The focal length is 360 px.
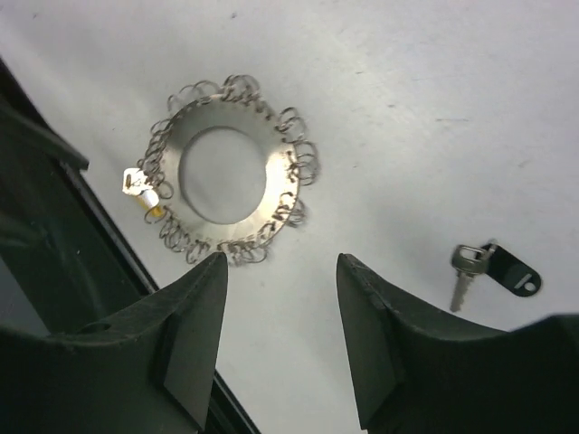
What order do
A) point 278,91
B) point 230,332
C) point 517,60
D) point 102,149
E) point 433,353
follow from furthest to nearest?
point 102,149 → point 230,332 → point 278,91 → point 517,60 → point 433,353

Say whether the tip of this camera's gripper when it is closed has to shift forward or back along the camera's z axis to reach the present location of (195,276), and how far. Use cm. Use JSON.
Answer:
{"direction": "back", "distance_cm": 3.5}

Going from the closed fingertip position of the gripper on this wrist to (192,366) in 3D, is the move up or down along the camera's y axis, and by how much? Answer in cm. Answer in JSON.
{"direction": "down", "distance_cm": 2.1}

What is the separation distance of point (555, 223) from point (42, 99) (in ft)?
1.59

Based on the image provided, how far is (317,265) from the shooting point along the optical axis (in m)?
0.30

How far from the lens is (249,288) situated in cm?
32.2

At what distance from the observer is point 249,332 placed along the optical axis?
0.33m

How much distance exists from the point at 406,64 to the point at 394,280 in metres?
0.17

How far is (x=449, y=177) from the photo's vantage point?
0.866ft

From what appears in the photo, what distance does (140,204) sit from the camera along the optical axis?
13.73 inches

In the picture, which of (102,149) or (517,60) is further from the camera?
(102,149)

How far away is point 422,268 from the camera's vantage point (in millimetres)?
275

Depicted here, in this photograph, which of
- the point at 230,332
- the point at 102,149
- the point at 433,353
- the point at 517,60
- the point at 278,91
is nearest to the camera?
the point at 433,353

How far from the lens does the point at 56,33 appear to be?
0.36 metres

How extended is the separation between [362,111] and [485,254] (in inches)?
5.55

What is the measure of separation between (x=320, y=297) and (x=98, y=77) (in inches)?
11.92

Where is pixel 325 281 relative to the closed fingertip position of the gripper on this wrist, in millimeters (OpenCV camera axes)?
(35, 37, 151)

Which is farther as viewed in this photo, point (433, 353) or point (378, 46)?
point (378, 46)

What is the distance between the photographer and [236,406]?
0.34 m

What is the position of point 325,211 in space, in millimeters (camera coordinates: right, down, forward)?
(31, -4, 294)

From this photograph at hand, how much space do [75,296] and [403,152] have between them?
0.36 m

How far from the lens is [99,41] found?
346 millimetres

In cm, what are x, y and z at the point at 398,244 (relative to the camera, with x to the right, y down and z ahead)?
(8.7, 2.3, 27.9)

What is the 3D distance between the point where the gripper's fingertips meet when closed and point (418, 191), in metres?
0.16

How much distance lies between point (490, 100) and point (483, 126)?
0.059 feet

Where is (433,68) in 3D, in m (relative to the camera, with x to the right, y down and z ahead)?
(0.108, -0.109, 0.260)

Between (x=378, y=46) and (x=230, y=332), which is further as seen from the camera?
(x=230, y=332)
